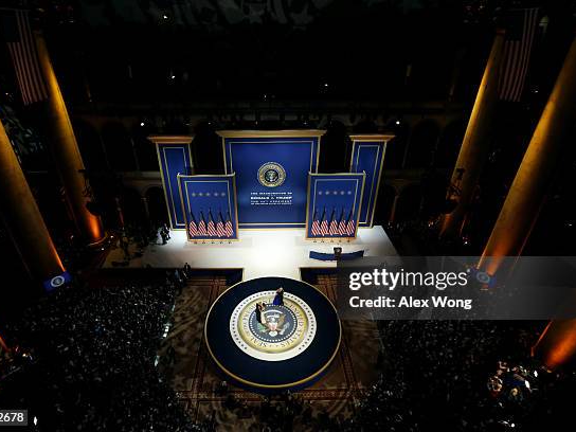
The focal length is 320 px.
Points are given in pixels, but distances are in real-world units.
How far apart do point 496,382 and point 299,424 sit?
5.53 m

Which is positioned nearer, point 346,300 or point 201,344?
point 201,344

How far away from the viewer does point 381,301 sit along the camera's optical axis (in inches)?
473

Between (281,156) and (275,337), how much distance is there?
7856 mm

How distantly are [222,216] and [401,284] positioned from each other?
839 cm

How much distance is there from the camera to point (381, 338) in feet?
36.0

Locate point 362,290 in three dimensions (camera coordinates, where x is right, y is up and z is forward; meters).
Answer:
(3.03, -3.05, 13.08)

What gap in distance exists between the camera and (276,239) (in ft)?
51.8

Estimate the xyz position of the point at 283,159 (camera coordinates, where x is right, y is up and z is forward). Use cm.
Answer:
(-23, 259, 1455)

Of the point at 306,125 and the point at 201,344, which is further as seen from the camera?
the point at 306,125

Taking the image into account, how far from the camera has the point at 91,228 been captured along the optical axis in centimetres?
1469

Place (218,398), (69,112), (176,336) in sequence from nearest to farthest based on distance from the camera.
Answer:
(218,398), (176,336), (69,112)

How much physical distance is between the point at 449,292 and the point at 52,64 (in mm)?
17613

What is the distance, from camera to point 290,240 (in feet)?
51.7

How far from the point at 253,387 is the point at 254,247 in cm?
714

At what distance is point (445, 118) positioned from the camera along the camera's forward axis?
47.6ft

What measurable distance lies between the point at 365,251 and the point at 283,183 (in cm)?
510

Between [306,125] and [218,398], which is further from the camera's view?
[306,125]

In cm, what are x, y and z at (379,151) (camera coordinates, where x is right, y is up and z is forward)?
(412, 289, 1451)

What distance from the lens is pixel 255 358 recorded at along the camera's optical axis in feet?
31.7

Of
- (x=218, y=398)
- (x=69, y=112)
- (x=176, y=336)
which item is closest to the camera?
(x=218, y=398)

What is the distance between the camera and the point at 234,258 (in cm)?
1453

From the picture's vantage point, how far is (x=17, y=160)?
33.7ft
